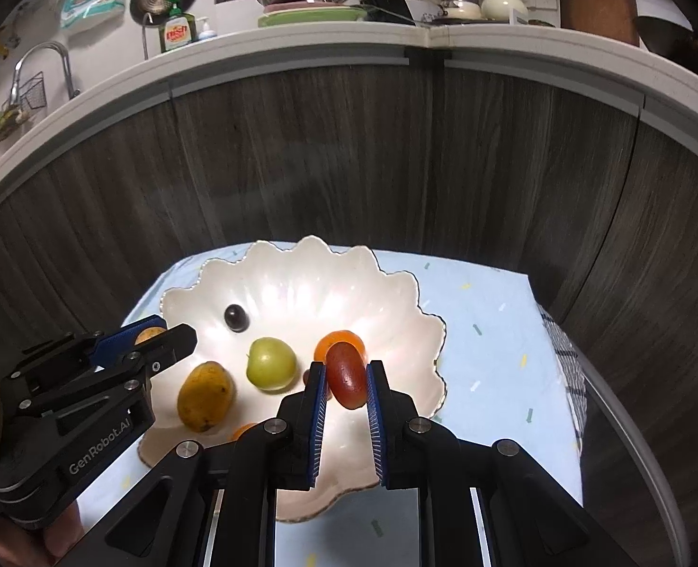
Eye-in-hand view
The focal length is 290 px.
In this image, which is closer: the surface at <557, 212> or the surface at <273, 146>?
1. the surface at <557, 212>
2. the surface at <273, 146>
1. the surface at <557, 212>
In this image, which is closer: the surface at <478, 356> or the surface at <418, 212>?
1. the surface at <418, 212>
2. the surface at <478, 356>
2. the surface at <478, 356>
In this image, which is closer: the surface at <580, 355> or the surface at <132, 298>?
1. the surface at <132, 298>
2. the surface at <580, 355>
2. the surface at <580, 355>
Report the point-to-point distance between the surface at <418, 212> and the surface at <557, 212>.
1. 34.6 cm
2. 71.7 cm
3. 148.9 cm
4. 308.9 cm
1. 34.6 cm
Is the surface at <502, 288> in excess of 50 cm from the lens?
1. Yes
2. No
2. No
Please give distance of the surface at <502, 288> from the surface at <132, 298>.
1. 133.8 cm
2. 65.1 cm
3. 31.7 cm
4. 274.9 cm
2. 65.1 cm
